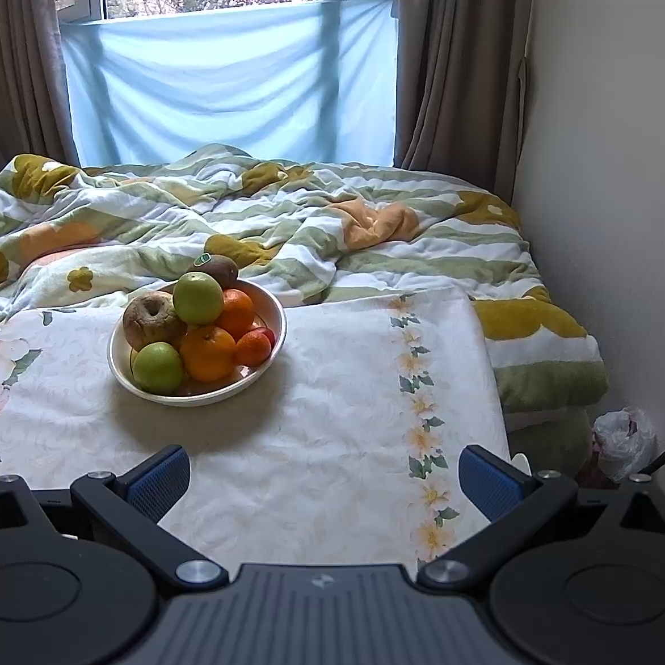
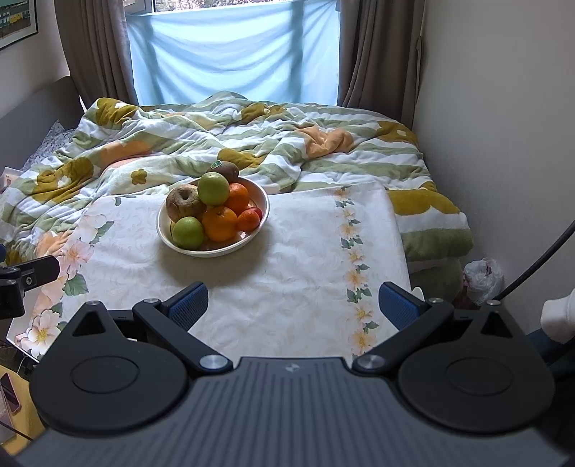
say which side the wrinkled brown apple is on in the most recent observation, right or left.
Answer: left
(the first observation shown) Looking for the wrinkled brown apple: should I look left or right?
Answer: left
